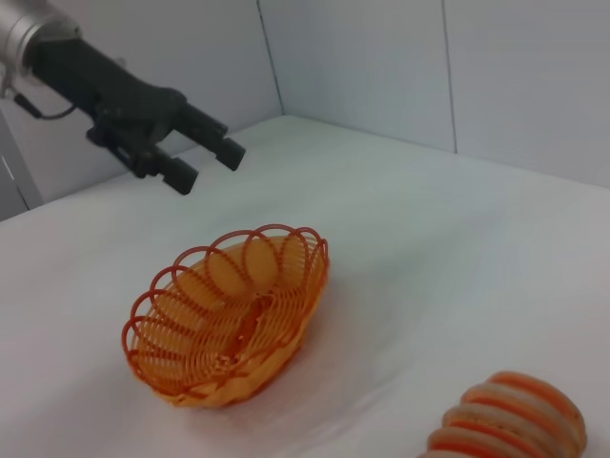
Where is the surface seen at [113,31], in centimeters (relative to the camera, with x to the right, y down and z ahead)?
(-27.0, -27.3, 79.8)

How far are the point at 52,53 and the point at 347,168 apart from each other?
376 mm

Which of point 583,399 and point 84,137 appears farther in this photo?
point 84,137

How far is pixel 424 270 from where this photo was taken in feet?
1.481

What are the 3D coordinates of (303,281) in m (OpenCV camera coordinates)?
(-0.006, 0.039, 0.439)

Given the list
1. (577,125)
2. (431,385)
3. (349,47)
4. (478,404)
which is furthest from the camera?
(349,47)

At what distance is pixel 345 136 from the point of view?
2.594 ft

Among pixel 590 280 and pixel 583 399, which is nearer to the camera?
pixel 583 399

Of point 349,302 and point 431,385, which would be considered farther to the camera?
point 349,302

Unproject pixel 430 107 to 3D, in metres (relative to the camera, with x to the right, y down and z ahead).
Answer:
(0.133, -0.138, 0.649)

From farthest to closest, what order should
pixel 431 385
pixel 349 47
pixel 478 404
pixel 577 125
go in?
pixel 349 47, pixel 577 125, pixel 431 385, pixel 478 404

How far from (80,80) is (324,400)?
252 millimetres

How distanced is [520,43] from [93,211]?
0.535 metres

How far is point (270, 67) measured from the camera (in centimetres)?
93.2

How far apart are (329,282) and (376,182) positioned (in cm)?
19.3

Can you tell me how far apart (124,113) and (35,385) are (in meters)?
0.216

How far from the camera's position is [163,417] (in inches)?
14.50

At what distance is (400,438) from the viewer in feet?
1.027

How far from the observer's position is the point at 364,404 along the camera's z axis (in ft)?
1.114

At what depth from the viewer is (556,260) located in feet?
1.395

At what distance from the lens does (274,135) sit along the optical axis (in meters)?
0.866

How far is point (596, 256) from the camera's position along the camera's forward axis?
16.51 inches

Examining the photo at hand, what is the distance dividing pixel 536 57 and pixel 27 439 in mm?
492
